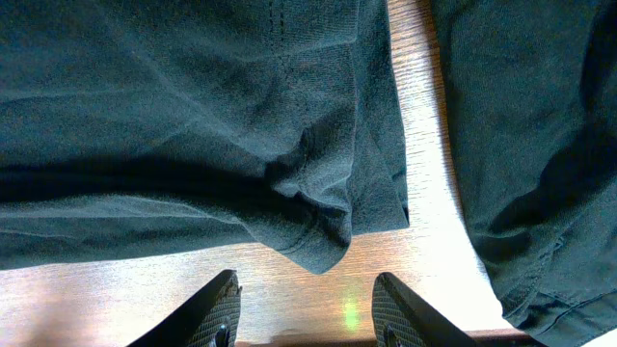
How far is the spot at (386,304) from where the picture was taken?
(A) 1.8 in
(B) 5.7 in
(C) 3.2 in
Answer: C
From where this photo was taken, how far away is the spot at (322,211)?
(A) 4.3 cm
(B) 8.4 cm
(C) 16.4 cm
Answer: C
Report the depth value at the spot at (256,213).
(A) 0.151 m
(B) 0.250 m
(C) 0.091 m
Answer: A
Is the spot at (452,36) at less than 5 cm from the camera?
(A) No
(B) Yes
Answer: A
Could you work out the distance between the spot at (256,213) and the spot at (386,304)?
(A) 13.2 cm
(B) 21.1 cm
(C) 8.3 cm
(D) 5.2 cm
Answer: C
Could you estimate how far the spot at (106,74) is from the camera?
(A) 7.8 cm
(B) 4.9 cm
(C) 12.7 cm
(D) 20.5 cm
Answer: C
